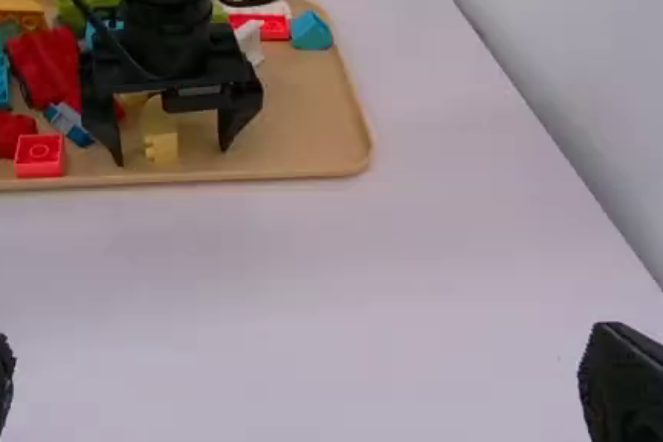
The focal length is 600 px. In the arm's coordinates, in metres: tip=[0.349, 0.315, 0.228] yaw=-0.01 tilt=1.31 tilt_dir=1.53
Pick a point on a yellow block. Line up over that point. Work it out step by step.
Yellow block: at (161, 147)
Spot straight below the gripper: below the image
Gap right in the image ≈ -0.080 m
Gap up in the image ≈ 0.298 m
Image right, in the arm's axes = (cos(yaw), sin(yaw)) = (cos(-0.01), sin(-0.01)) = (1.000, -0.010)
Image up, in the arm's axes = (-sin(yaw), cos(yaw)) = (0.010, 1.000)
Move = gap right × image right + gap up × image up = -0.080 × (1.000, -0.010) + 0.298 × (0.010, 1.000) = (-0.077, 0.299) m
Goal = tip + move = (0.349, 0.315) + (-0.077, 0.299) = (0.272, 0.614) m
Distance to move = √((-0.077)² + 0.299²) = 0.309 m
Lined up before the move (within 0.02 m)? 0.309 ≥ 0.02, so no
